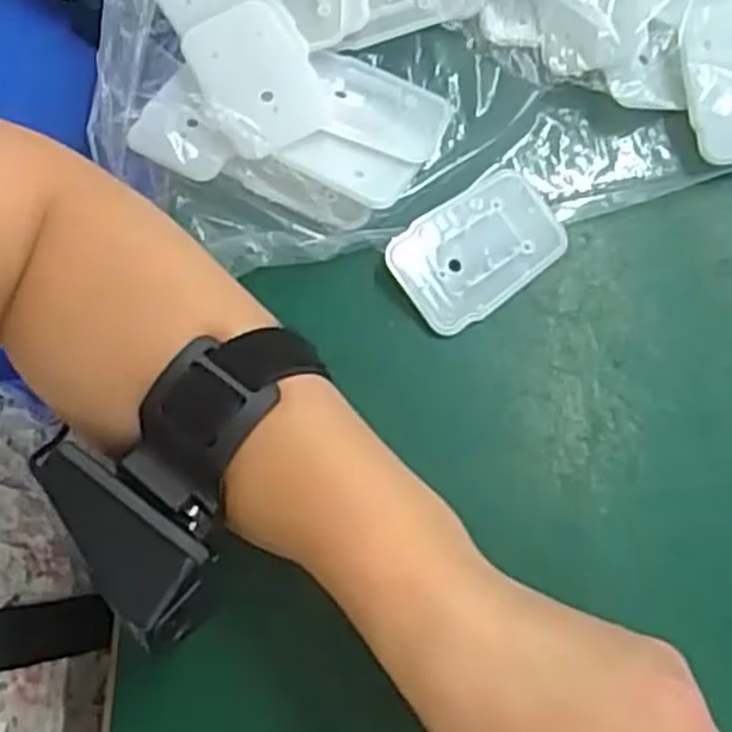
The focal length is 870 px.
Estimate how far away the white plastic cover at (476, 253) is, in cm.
34.6
